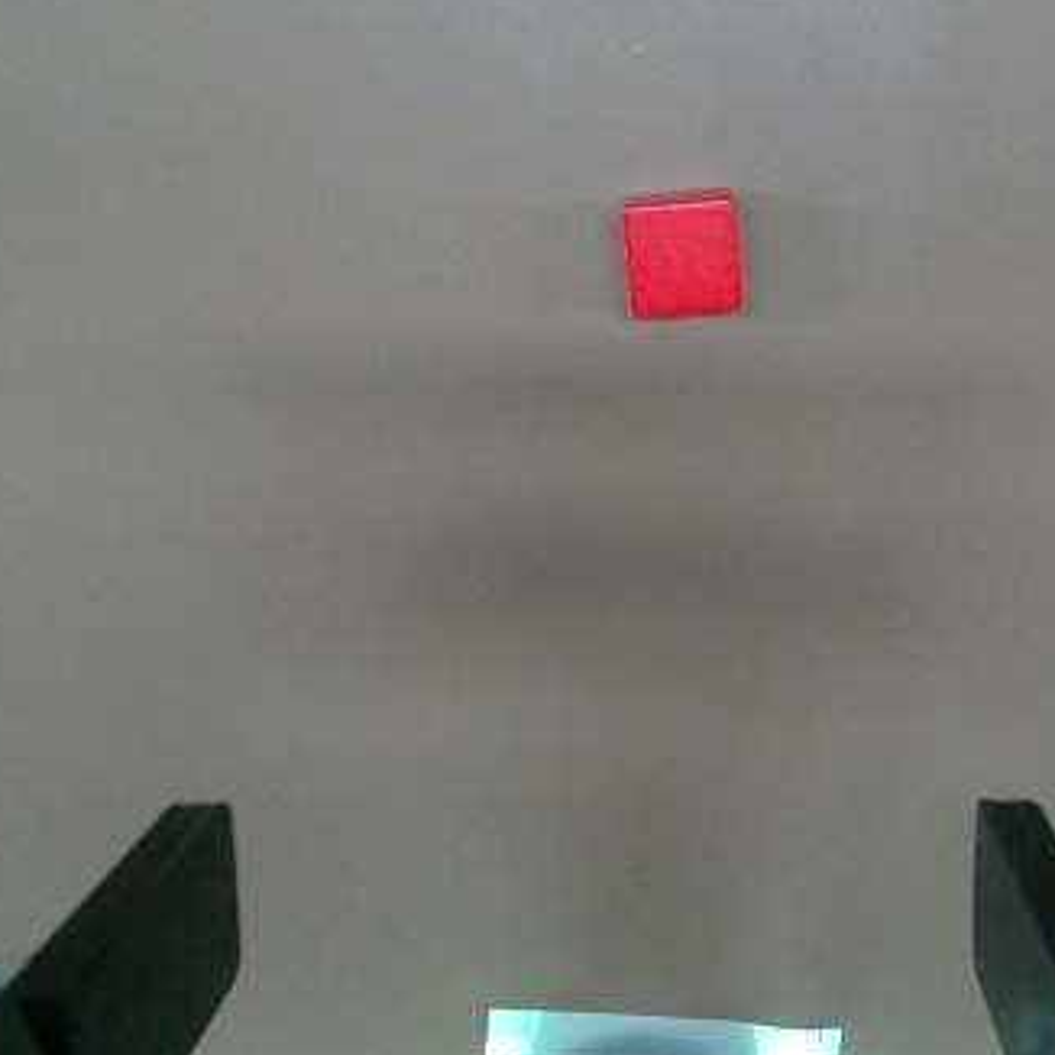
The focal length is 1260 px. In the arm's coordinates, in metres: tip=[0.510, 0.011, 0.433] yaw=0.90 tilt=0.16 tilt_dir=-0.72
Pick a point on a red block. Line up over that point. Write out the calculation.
Red block: pixel (681, 237)
Where the gripper would land: (668, 274)
Offset right in the picture ~ 0.006 m
Offset up in the picture ~ 0.016 m
Picture right, in the arm's axes = (cos(yaw), sin(yaw)) = (cos(0.90), sin(0.90)) = (0.622, 0.783)
Picture up, in the arm's axes = (-sin(yaw), cos(yaw)) = (-0.783, 0.622)
Move = offset right * picture right + offset up * picture up = 0.006 * (0.622, 0.783) + 0.016 * (-0.783, 0.622) = (-0.009, 0.015) m
New position = tip + move = (0.510, 0.011) + (-0.009, 0.015) = (0.501, 0.026) m
Length of the move = sqrt((-0.009)**2 + 0.015**2) = 0.017 m
Already lined up (within 0.02 m)? 0.017 < 0.02, so yes
